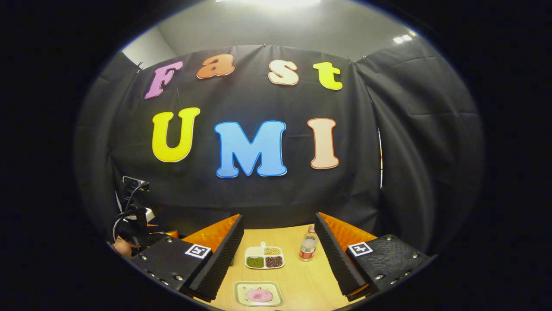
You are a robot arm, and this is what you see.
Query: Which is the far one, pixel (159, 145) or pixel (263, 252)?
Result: Pixel (159, 145)
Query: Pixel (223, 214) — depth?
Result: 50.7 centimetres
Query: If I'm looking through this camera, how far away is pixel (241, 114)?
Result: 59.3 centimetres
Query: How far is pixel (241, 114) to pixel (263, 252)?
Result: 69.6 centimetres
